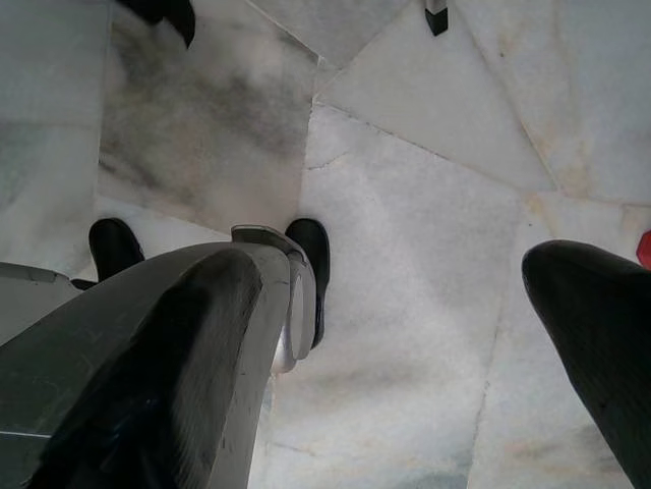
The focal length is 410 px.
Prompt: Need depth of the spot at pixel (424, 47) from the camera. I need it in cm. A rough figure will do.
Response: It's roughly 56 centimeters from the lens.

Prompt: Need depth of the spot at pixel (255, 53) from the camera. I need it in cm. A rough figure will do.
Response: It's roughly 56 centimeters from the lens.

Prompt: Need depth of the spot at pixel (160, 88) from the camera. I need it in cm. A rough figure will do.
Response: It's roughly 57 centimeters from the lens.

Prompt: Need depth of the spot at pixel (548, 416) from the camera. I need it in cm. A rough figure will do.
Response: It's roughly 63 centimeters from the lens.

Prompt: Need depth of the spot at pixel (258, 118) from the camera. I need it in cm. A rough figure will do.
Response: It's roughly 57 centimeters from the lens.

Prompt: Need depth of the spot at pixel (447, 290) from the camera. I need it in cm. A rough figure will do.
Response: It's roughly 61 centimeters from the lens.

